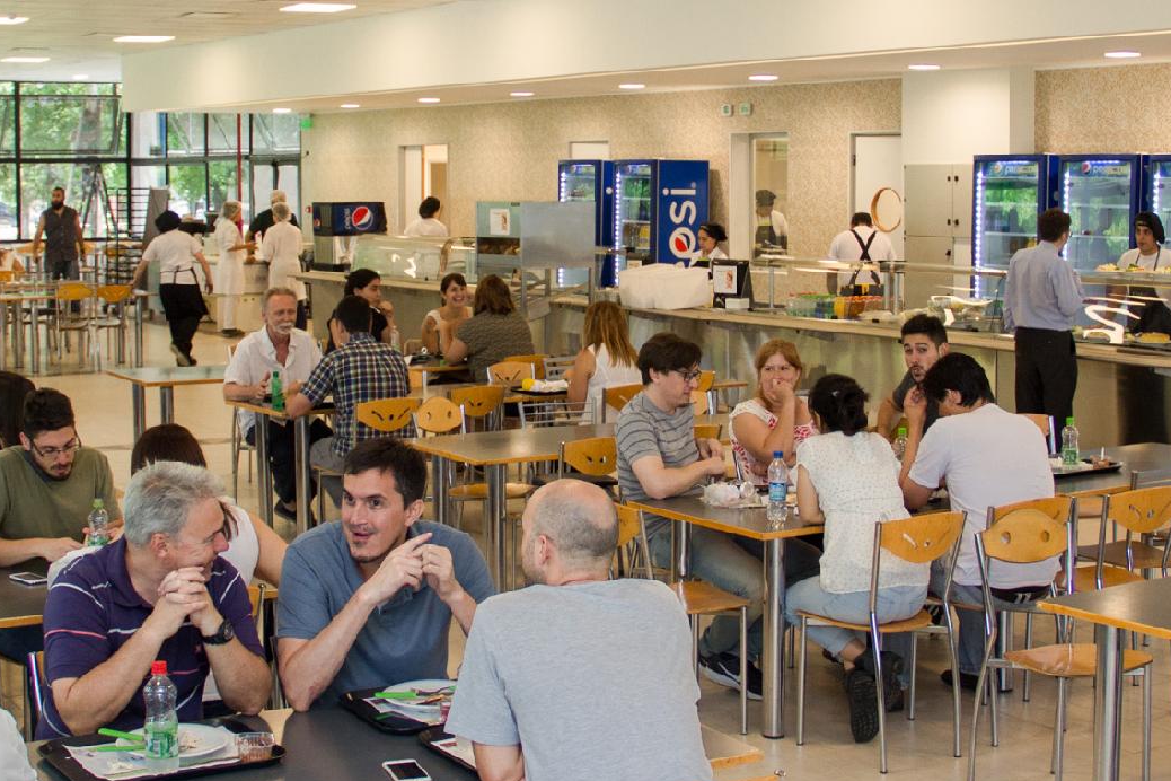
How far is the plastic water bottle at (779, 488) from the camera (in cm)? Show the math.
Endpoints: (778, 450), (778, 525)
Actual span: about 21.8 cm
Span in the image = 525 - 450 = 75 px
Focal length: about 1930 px
Depth = focal length * actual span / span in the image = 1930 * 21.8 / 75 = 561.0 cm
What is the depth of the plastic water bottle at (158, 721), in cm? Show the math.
Endpoints: (160, 660), (160, 770)
Actual span: about 19.0 cm
Span in the image = 770 - 660 = 110 px
Depth = focal length * actual span / span in the image = 1930 * 19.0 / 110 = 333.4 cm
